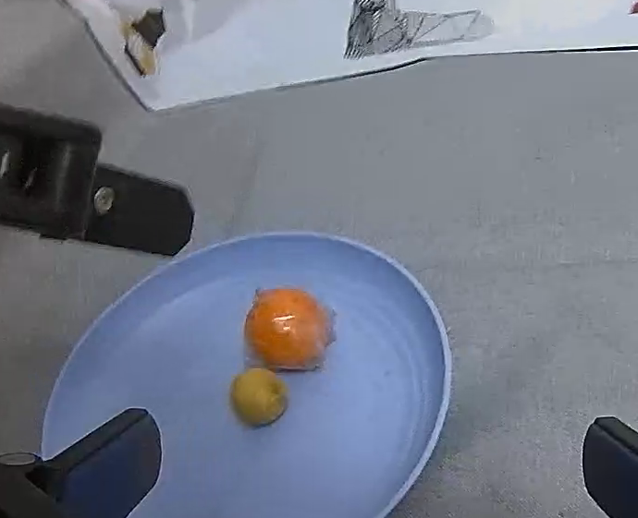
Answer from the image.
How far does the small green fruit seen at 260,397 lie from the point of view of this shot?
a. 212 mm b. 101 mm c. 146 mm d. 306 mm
d
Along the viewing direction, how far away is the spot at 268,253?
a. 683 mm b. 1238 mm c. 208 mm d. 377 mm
d
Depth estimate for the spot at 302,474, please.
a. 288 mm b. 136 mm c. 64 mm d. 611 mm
a
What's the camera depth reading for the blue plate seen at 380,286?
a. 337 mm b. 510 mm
a
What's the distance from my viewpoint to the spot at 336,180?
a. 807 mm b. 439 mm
b
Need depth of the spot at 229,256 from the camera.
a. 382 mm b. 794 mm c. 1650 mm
a
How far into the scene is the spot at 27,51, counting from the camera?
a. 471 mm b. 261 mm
a
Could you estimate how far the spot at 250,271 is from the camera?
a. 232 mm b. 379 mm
b
